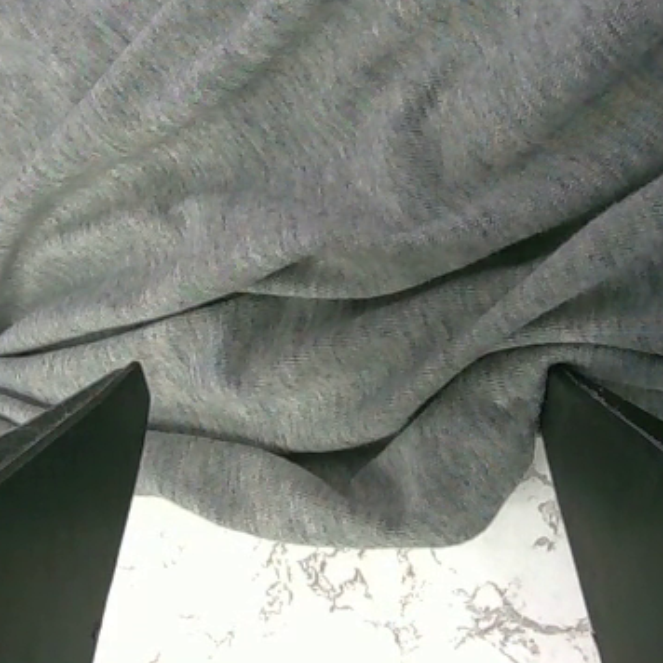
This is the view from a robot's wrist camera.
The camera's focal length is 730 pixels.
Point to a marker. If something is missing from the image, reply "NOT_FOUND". NOT_FOUND
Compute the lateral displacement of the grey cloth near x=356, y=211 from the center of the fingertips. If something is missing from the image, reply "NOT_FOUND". right by 0.3 cm
